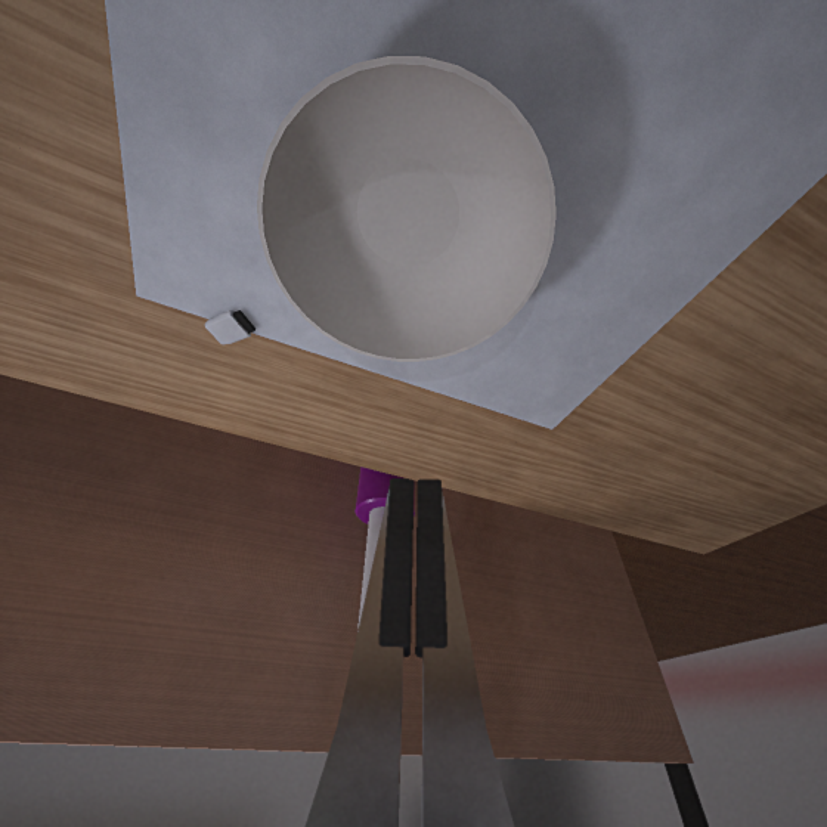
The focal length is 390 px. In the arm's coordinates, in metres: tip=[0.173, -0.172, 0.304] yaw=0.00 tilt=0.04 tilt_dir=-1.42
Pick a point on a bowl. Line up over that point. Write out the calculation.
Bowl: at (406, 208)
Where the gripper would land: (418, 189)
Offset right in the picture ≈ -0.008 m
Offset up in the picture ≈ -0.013 m
Picture right, in the arm's axes = (cos(yaw), sin(yaw)) = (cos(0.00), sin(0.00)) = (1.000, 0.000)
Picture up, in the arm's axes = (-sin(yaw), cos(yaw)) = (0.000, 1.000)
Move = offset right * picture right + offset up * picture up = -0.008 * (1.000, 0.000) + (-0.013) * (0.000, 1.000) = (-0.008, -0.013) m
Goal = tip + move = (0.173, -0.172) + (-0.008, -0.013) = (0.165, -0.185) m
Length of the move = sqrt((-0.008)^2 + (-0.013)^2) = 0.015 m
Already lined up (within 0.02 m)? 0.015 < 0.02, so yes
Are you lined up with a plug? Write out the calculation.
Plug: at (229, 327)
Where the gripper would land: (418, 189)
Offset right in the picture ≈ -0.171 m
Offset up in the picture ≈ -0.114 m
Picture right, in the arm's axes = (cos(yaw), sin(yaw)) = (cos(0.00), sin(0.00)) = (1.000, 0.000)
Picture up, in the arm's axes = (-sin(yaw), cos(yaw)) = (0.000, 1.000)
Move = offset right * picture right + offset up * picture up = -0.171 * (1.000, 0.000) + (-0.114) * (0.000, 1.000) = (-0.171, -0.114) m
Goal = tip + move = (0.173, -0.172) + (-0.171, -0.114) = (0.002, -0.286) m
Length of the move = sqrt((-0.171)^2 + (-0.114)^2) = 0.206 m
Lined up (within 0.02 m)? 0.206 >= 0.02, so no
